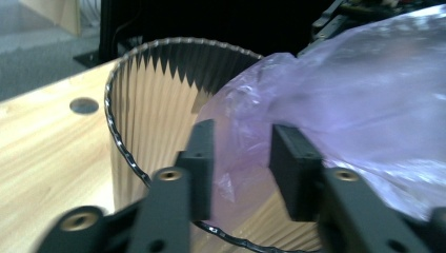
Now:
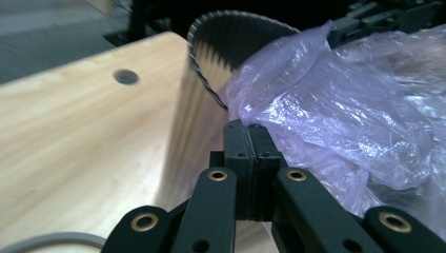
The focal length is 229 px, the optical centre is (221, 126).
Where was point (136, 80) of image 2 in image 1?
[96, 109]
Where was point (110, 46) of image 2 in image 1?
[82, 68]
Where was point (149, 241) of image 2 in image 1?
on the gripper
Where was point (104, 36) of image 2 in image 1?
[74, 57]
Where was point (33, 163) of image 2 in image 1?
out of view
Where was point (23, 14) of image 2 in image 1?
out of view
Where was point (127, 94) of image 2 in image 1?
[85, 125]
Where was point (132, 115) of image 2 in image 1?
[90, 148]
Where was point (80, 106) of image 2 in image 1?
[28, 145]
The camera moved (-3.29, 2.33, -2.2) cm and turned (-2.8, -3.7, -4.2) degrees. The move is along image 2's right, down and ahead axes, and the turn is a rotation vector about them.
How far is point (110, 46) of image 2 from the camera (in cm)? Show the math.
In image 1: (82, 68)
Lens distortion: small
Without the rotation = (82, 68) rotated by (2.8, 3.7, 4.2) degrees = (105, 49)
Parallax in x = 105 − 110 = -5 px, too small to triangulate
Depth by eye ≈ 154.4 cm
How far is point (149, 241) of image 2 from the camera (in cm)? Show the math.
In image 1: it moves with the camera, so can't triangulate
Depth by eye ≈ 5.0 cm
